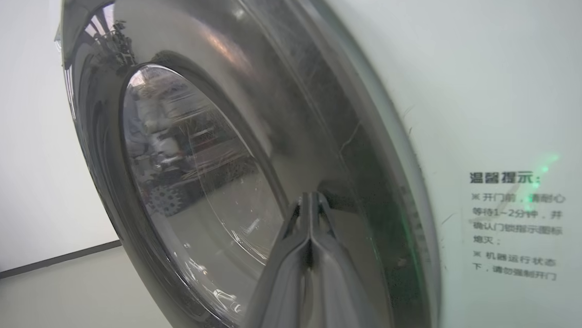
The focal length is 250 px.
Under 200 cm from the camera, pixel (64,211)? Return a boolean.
True
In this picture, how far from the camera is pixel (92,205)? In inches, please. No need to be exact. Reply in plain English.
The camera is separated from pixel (92,205) by 45 in.
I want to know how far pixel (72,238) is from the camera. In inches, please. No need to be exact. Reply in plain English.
Looking through the camera, pixel (72,238) is about 45 in away.
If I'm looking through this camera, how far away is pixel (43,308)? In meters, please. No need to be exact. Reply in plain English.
Seen from the camera, pixel (43,308) lies at a depth of 0.93 m.
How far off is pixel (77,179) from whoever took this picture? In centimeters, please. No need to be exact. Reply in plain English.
Seen from the camera, pixel (77,179) lies at a depth of 113 cm.
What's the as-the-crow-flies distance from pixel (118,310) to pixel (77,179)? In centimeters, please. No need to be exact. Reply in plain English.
Pixel (77,179) lies at a distance from pixel (118,310) of about 62 cm.
